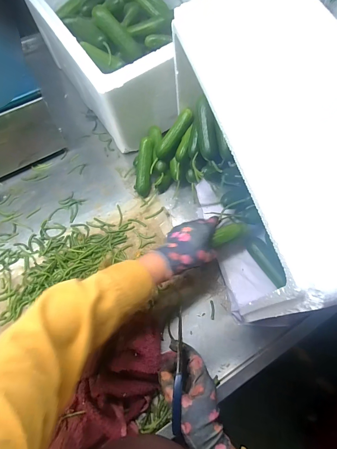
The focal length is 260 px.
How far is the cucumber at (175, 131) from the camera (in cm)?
52.6
